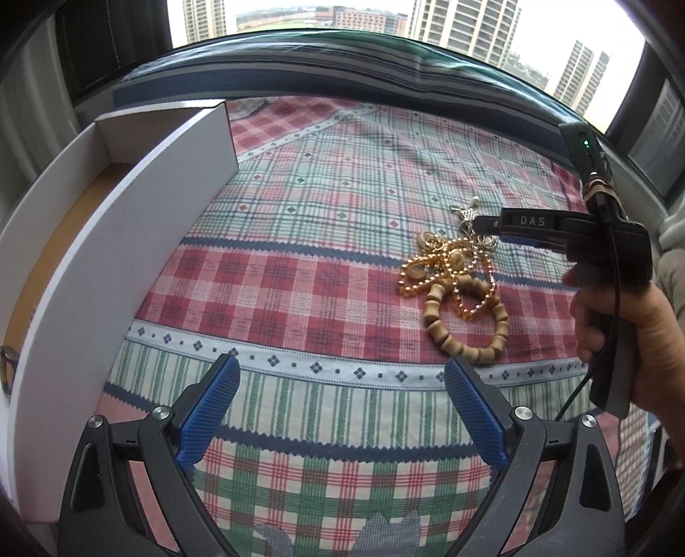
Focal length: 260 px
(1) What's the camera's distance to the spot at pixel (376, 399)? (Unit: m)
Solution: 0.18 metres
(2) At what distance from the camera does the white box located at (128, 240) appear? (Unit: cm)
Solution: 16 centimetres
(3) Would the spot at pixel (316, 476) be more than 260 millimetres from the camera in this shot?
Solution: No
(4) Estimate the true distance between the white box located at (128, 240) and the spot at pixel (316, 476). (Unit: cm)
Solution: 23 centimetres
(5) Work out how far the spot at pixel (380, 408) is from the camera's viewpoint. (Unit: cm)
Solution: 18 centimetres
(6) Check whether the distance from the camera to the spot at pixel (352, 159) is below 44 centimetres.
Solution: Yes
